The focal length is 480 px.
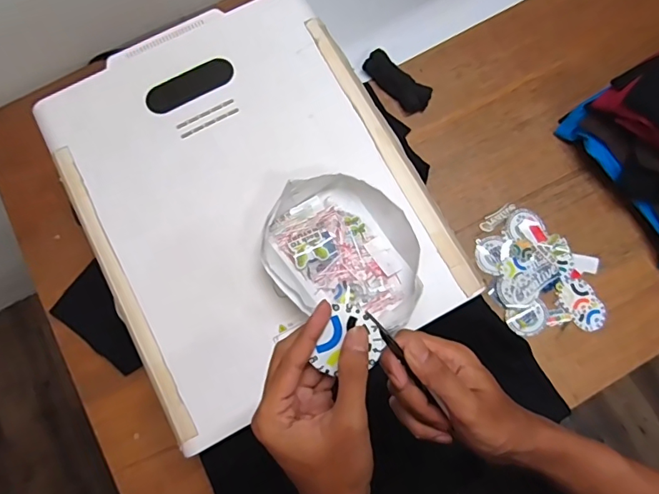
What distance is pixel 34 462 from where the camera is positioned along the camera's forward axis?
141.3 cm

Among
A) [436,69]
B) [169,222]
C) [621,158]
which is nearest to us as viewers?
[169,222]

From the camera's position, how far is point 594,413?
1.423 meters

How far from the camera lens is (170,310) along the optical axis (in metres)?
0.580

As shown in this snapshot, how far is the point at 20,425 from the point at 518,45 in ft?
5.565

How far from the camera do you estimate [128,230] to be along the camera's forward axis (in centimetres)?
60.4

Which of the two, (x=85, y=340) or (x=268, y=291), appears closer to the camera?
(x=268, y=291)

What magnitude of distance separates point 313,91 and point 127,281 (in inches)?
13.25

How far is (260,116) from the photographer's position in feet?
2.073

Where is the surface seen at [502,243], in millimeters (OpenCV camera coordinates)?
(273, -6, 744)

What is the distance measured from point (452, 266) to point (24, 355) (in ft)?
5.105

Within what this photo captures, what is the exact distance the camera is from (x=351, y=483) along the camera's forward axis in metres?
0.314

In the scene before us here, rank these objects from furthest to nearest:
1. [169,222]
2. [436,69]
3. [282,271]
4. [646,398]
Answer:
[646,398] → [436,69] → [169,222] → [282,271]

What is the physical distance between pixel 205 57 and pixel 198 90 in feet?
0.161

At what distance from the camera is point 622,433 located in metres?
1.397

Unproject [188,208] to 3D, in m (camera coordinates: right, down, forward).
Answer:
(-0.178, -0.048, 0.611)

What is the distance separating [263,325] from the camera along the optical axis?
0.571 m

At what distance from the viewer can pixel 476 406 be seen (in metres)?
0.335

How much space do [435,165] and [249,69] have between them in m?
0.330

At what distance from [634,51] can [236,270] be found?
2.624ft

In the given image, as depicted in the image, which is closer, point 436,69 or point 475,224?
point 475,224

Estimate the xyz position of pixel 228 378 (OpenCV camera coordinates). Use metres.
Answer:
(-0.118, 0.154, 0.560)
